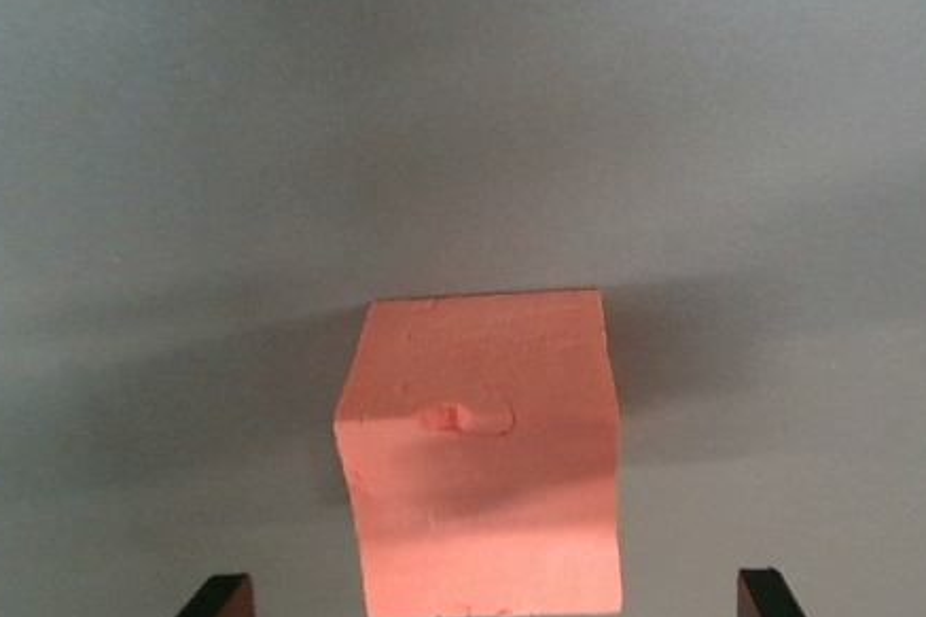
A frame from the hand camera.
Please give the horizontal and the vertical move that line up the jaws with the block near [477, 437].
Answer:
left by 6 mm, then up by 24 mm
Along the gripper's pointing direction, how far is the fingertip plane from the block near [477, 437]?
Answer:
22 mm
